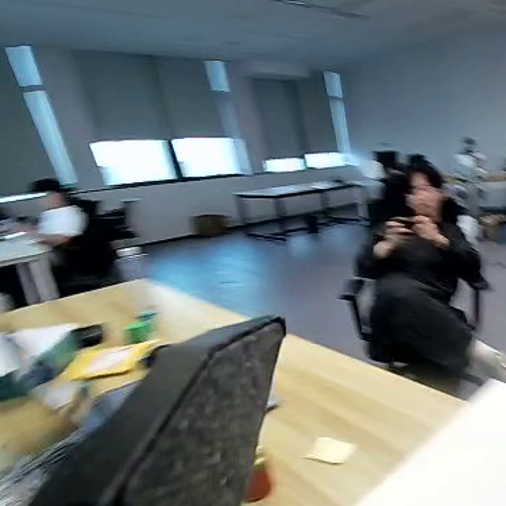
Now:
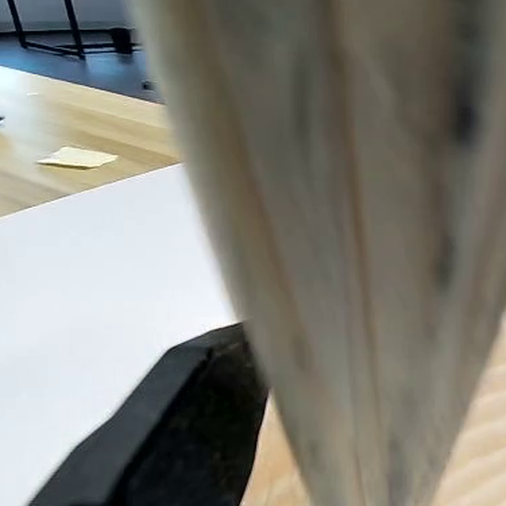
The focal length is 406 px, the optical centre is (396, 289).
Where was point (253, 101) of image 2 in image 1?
out of view
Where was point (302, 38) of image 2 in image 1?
out of view
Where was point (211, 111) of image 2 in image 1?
out of view
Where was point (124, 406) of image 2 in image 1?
out of view
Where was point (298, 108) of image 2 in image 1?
out of view
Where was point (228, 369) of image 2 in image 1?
out of view
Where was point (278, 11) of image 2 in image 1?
out of view
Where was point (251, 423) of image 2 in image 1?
out of view
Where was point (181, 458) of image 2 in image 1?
on the gripper
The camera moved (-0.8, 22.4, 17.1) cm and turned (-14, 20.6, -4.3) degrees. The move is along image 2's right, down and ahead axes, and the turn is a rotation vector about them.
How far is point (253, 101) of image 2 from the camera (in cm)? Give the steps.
In image 1: out of view, so can't triangulate
Estimated depth ≈ 4.2 cm
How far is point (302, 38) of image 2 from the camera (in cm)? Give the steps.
In image 1: out of view, so can't triangulate
Estimated depth ≈ 3.8 cm
